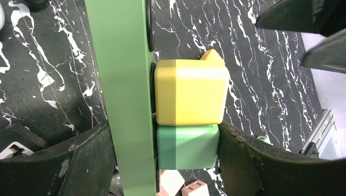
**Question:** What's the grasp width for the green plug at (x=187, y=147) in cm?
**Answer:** 4.1

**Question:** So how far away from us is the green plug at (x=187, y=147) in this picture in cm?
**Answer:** 12.0

